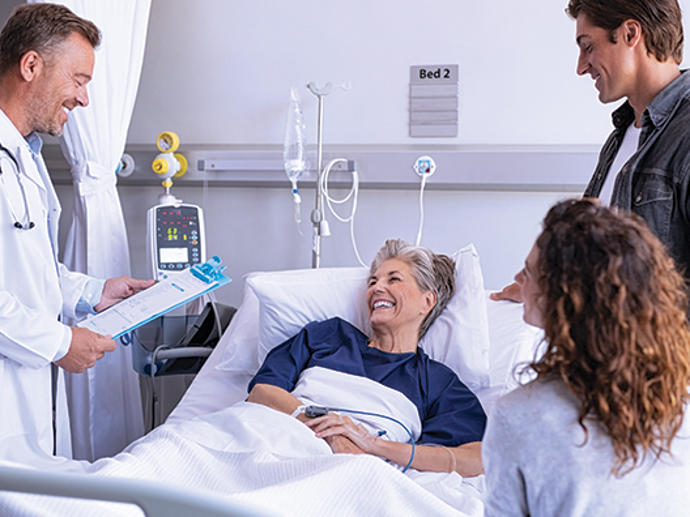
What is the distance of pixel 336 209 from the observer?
289 cm

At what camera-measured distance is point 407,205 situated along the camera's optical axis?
111 inches

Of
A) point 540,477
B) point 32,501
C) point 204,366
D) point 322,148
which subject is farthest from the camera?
point 322,148

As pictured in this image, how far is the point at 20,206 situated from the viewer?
1.78 m

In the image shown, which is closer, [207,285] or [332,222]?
[207,285]

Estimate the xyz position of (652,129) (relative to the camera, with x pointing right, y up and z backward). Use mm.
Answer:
(614, 257, -1440)

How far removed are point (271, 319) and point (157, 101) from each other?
130cm

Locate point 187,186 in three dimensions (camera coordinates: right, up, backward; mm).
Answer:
(-663, 306, -3053)

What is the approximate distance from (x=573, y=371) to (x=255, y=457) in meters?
0.88

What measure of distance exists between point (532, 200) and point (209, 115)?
134cm

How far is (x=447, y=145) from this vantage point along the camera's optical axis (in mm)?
2755

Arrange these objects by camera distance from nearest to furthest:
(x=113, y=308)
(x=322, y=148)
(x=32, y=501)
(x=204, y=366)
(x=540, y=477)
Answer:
(x=540, y=477) → (x=32, y=501) → (x=113, y=308) → (x=204, y=366) → (x=322, y=148)

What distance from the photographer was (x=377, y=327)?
84.0 inches

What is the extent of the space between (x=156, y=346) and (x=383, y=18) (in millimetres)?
1477

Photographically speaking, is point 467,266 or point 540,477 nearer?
point 540,477

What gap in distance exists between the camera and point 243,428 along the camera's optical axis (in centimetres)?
168

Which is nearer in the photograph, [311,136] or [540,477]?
[540,477]

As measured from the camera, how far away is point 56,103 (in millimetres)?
1860

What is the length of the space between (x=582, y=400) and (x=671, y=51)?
0.87m

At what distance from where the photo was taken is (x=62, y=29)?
1838 millimetres

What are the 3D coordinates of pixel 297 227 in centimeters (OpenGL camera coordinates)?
(-19, 13, -295)

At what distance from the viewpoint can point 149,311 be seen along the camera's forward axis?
6.41 feet

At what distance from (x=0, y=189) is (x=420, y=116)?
156 centimetres
